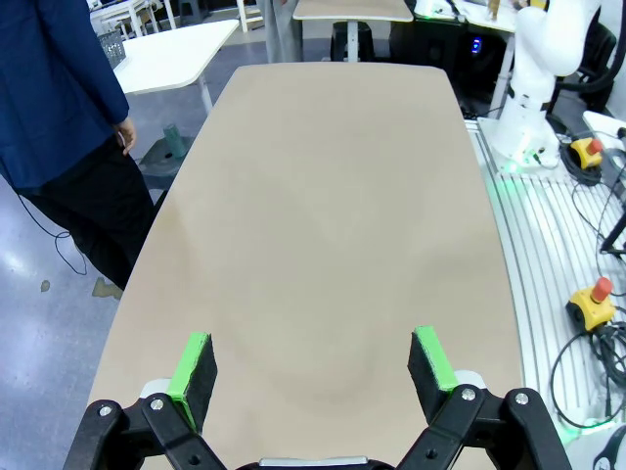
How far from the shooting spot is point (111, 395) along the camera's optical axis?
0.415 metres

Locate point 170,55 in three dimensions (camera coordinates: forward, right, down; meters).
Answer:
(1.098, -0.513, -0.678)

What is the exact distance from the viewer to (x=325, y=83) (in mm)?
843

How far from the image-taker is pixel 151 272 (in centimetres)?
53.7

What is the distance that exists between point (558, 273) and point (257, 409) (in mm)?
653

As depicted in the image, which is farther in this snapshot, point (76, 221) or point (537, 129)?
point (76, 221)

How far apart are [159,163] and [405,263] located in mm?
1279

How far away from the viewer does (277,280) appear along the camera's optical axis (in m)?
0.515

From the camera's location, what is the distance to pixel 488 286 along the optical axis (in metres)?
0.481

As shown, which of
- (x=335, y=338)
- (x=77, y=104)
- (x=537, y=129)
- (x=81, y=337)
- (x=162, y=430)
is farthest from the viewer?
(x=81, y=337)

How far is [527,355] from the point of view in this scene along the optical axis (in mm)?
540

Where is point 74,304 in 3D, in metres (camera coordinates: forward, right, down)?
(1.522, -1.216, 0.319)

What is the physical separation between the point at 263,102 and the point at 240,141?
15.6cm

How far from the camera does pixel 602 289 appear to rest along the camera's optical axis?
49.4 centimetres

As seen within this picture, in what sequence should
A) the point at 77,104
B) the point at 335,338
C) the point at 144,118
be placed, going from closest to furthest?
the point at 335,338
the point at 77,104
the point at 144,118

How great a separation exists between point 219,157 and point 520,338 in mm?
687

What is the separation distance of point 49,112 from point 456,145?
2.823 ft

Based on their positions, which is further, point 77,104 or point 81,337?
point 81,337

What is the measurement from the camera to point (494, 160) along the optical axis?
0.830m

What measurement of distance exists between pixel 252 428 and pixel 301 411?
0.210 feet

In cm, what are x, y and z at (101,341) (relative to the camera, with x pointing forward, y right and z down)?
(140.0, -97.4, 46.0)

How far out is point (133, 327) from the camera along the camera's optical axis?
18.84 inches

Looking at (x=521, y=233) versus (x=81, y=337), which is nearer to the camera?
(x=521, y=233)
